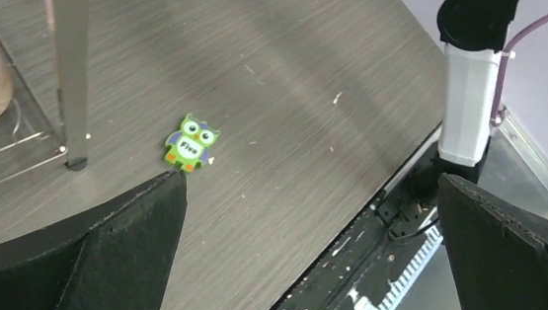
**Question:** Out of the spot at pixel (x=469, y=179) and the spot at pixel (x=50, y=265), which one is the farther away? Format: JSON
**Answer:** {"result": "spot at pixel (x=469, y=179)"}

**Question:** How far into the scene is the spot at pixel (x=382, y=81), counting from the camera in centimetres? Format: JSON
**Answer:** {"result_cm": 73.1}

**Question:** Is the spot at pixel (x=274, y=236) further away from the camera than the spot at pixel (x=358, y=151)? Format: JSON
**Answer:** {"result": false}

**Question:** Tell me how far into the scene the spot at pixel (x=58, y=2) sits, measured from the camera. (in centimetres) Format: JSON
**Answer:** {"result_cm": 24.0}

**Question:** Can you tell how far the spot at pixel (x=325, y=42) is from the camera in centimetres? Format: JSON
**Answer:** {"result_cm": 70.8}

